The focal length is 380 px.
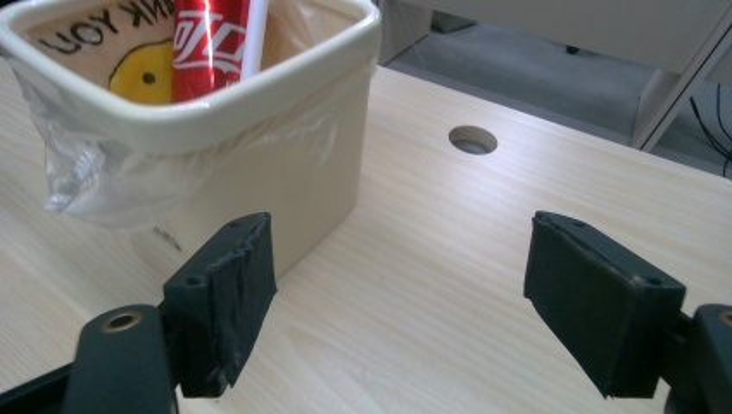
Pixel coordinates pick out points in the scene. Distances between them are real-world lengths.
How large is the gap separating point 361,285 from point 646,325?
205mm

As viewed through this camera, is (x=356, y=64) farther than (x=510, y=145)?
No

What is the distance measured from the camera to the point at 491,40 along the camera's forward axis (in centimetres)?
214.2

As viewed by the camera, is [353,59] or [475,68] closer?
[353,59]

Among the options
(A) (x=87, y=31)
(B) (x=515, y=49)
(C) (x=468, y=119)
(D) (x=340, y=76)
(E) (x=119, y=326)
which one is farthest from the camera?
(B) (x=515, y=49)

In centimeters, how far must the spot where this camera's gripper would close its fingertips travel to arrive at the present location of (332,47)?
11.1

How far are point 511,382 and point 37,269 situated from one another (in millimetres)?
322

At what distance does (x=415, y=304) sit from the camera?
25.2 centimetres

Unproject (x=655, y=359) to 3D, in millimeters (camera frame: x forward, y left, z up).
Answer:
(67, -52, -27)

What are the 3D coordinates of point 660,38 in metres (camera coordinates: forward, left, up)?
(1.204, -0.953, 0.544)

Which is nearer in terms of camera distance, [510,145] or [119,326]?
[119,326]

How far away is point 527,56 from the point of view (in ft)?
6.646

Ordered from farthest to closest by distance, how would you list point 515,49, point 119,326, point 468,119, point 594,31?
point 515,49, point 594,31, point 468,119, point 119,326

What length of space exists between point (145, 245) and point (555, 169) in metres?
0.358

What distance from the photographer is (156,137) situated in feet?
0.454

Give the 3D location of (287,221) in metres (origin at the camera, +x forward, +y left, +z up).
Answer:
(0.229, 0.047, -0.009)

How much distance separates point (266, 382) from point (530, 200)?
252 millimetres

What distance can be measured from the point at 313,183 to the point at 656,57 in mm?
1504

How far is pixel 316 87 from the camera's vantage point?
184 millimetres

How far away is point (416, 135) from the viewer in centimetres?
38.3

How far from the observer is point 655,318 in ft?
0.211

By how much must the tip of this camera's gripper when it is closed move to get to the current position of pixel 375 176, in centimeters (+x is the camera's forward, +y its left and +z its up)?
(22.4, 0.0, 3.3)

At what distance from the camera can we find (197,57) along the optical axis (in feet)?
0.771

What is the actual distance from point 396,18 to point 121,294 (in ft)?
6.024

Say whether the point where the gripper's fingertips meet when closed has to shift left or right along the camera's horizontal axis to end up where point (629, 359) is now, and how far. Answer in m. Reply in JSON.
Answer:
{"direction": "right", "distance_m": 0.039}

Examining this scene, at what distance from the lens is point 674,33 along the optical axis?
46.42 inches

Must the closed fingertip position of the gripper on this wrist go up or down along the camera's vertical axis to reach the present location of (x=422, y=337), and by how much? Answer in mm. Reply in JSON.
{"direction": "down", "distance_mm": 76}
